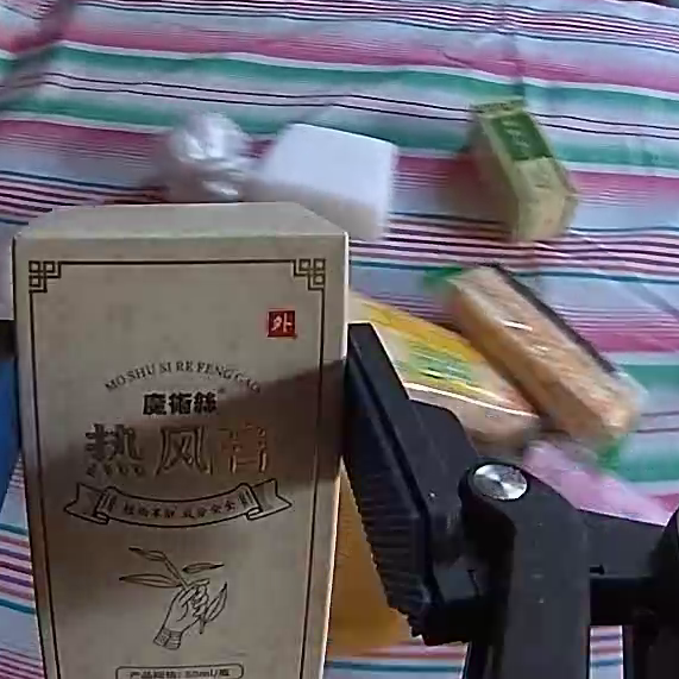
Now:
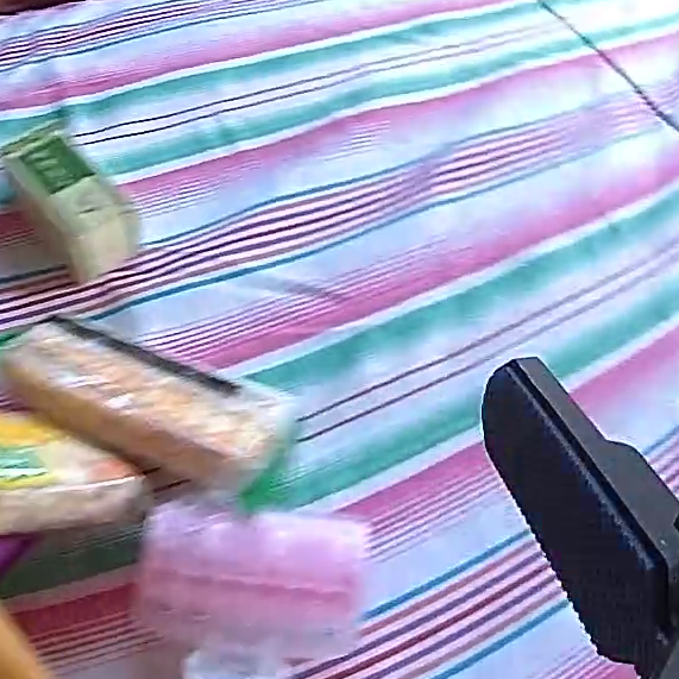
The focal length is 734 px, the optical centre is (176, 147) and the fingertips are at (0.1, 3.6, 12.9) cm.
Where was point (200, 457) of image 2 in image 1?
[579, 414]
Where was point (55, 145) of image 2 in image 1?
[522, 119]
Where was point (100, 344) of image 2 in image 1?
[527, 299]
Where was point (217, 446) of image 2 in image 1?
[595, 409]
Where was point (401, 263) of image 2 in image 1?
out of view
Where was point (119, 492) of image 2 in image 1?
[517, 422]
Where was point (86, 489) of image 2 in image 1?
[498, 410]
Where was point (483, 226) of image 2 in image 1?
out of view
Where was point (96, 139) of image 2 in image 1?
[544, 122]
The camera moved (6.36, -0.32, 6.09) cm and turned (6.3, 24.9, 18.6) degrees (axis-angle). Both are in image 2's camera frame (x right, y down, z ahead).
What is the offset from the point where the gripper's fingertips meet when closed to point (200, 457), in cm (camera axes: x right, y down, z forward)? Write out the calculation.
Match in image 1: (579, 414)
Lens distortion: too large to triangulate
Depth: about 20.8 cm
Right of the camera: about 0.7 cm
Down from the camera: about 9.4 cm
From the fingertips = (right, down, depth) - fingertips = (0.7, 9.4, 20.8) - (0.1, 3.6, 12.9) = (0.6, 5.8, 7.9) cm
Between the fingers? no
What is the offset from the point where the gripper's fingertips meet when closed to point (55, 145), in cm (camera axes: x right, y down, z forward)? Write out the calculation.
Match in image 1: (522, 119)
Lens distortion: too large to triangulate
Depth: about 32.5 cm
Right of the camera = (x - centre x) * depth / focal length = (55 - 176) * 32.5 / 734 = -5.4 cm
Down from the camera = (y - centre y) * depth / focal length = (145 - 147) * 32.5 / 734 = -0.1 cm
From the fingertips = (right, down, depth) - fingertips = (-5.4, -0.1, 32.5) - (0.1, 3.6, 12.9) = (-5.5, -3.7, 19.6) cm
Between the fingers? no
